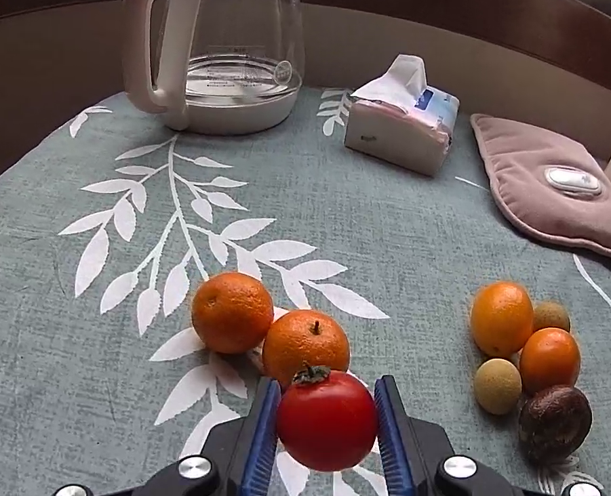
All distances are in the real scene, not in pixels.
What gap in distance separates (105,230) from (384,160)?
0.249m

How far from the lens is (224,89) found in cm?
37.3

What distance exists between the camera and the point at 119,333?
0.194m

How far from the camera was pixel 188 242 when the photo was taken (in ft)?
0.831

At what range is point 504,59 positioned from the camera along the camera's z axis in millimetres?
509

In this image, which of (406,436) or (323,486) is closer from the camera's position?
(406,436)

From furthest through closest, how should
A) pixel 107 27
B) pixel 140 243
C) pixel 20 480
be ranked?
pixel 107 27, pixel 140 243, pixel 20 480

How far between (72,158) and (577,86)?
667 millimetres

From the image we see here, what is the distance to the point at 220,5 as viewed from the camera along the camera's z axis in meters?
0.322

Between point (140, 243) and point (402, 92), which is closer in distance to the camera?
point (140, 243)

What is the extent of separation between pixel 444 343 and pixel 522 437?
7.1 cm

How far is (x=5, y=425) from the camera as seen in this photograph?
0.142 m

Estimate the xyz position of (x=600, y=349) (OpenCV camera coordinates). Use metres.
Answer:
(0.200, 0.065, 0.225)

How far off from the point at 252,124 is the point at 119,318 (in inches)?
9.60

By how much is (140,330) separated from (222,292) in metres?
0.052

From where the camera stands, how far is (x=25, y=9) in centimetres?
46.9

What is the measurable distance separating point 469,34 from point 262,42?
31.4 centimetres

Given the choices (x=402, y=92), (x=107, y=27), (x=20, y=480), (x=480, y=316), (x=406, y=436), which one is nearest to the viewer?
(x=406, y=436)

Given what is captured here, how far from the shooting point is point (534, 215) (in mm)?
311

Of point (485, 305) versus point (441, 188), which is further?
point (441, 188)

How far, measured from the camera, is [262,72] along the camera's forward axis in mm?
380

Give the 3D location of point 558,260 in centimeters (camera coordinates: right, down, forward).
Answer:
(20.1, 0.7, 28.9)

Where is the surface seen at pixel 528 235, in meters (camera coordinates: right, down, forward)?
(0.183, -0.013, 0.310)
